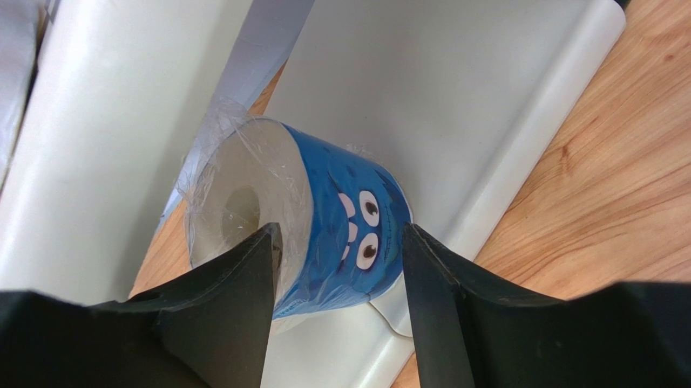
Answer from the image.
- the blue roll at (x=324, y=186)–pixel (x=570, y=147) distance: 15.4 cm
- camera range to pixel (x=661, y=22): 19.1 cm
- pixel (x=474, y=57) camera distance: 22.6 cm
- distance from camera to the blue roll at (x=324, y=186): 17.0 cm
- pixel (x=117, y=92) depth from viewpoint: 6.0 cm
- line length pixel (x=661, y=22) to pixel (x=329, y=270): 22.6 cm
